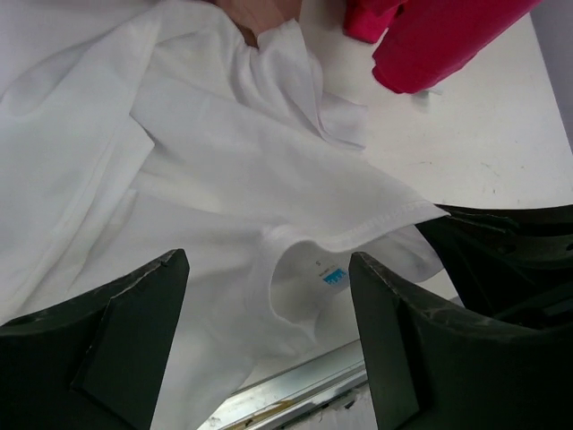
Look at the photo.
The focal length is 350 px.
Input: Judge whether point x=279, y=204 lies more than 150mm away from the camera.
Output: Yes.
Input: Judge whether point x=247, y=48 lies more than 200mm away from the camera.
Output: Yes.
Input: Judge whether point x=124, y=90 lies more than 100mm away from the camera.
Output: Yes.
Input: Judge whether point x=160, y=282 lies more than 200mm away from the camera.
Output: No.
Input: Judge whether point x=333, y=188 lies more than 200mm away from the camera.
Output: Yes.
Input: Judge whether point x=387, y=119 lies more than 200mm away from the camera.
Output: Yes.
